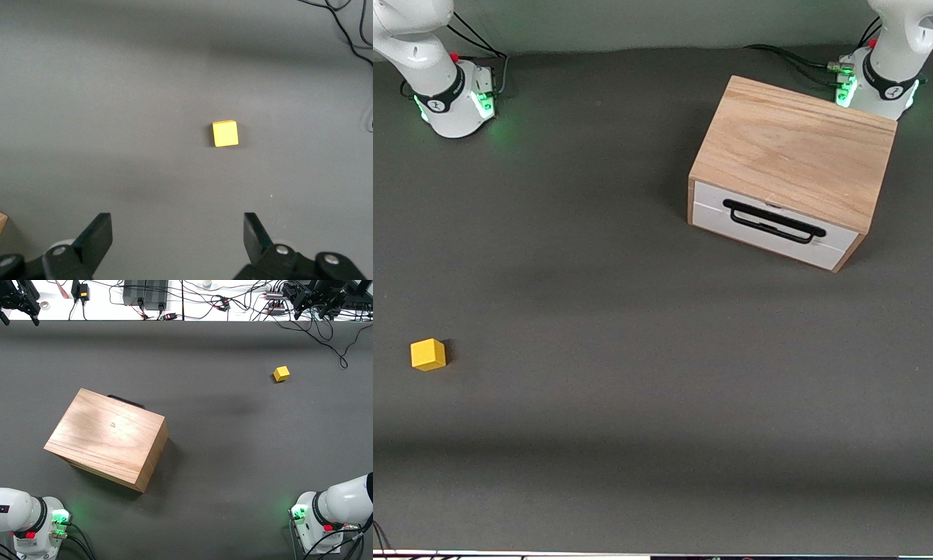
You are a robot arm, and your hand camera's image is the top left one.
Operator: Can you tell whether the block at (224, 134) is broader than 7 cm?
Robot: no
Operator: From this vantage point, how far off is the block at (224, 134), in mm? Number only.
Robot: 492
